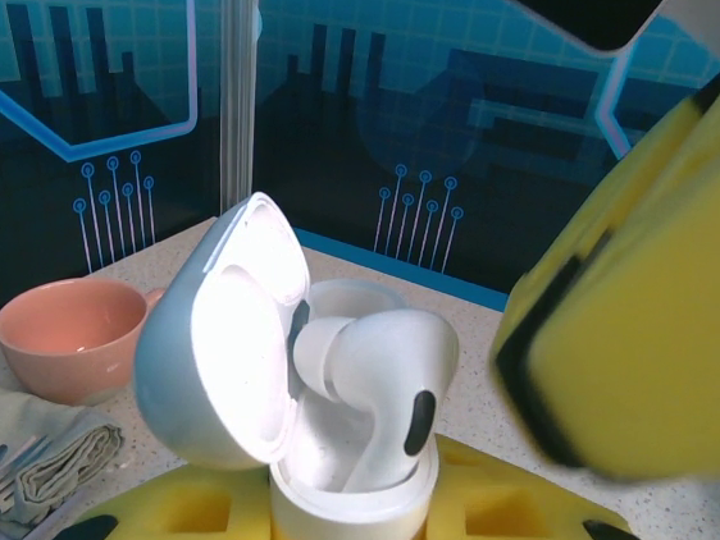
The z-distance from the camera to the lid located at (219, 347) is 2.1 inches.
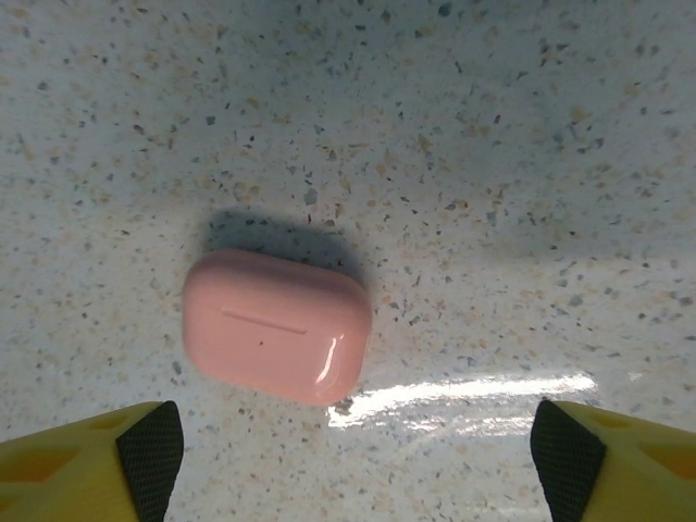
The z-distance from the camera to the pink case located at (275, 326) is 4.8 inches.
